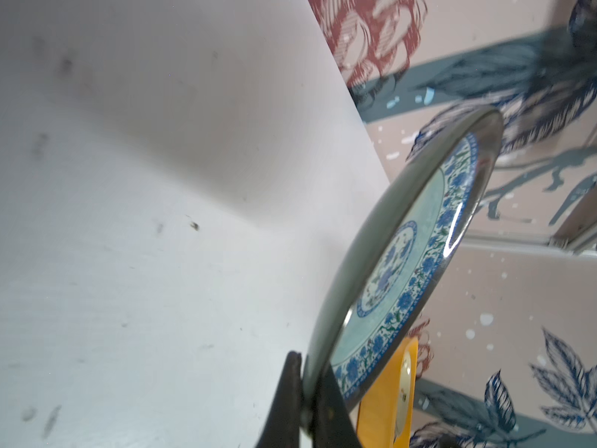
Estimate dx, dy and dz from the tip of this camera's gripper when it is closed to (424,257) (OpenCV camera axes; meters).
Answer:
(0.081, -0.029, 0.069)

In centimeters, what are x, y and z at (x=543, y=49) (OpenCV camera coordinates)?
(28.7, -19.0, 28.1)

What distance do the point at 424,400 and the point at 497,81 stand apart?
2.619 ft

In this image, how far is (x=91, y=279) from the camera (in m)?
0.131

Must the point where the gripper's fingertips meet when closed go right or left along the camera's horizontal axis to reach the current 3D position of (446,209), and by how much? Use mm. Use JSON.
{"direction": "right", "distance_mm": 86}

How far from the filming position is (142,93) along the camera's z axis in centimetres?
14.2

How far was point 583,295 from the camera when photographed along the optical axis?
0.637m

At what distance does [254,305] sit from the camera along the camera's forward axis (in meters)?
0.233

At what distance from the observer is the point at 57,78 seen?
11.4 cm

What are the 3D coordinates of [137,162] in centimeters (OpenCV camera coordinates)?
(-9.0, -3.2, 14.4)

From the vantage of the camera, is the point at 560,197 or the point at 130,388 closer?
the point at 130,388

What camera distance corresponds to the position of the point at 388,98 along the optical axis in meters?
0.395

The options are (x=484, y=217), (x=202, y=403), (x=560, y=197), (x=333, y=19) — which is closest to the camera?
(x=202, y=403)

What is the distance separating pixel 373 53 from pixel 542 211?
0.585 metres

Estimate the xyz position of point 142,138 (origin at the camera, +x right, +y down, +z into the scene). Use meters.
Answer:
(-0.088, -0.046, 0.144)

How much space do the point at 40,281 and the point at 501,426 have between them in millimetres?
951

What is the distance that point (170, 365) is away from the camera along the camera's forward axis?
170 millimetres

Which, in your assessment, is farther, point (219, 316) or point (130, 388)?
point (219, 316)

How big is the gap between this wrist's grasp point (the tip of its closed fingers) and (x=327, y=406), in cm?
2.8

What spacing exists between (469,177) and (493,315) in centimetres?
80.4

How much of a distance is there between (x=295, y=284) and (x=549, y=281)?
80.7 cm

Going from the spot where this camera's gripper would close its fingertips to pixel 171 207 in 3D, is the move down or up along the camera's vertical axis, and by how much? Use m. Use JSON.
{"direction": "up", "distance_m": 0.059}

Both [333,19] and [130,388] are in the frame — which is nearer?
[130,388]

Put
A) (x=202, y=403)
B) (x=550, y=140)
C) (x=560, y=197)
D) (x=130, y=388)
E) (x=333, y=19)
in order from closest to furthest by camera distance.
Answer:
(x=130, y=388)
(x=202, y=403)
(x=333, y=19)
(x=550, y=140)
(x=560, y=197)

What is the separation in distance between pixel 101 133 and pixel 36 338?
0.093m

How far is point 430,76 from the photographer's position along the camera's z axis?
0.346m

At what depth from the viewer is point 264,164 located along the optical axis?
23.1 centimetres
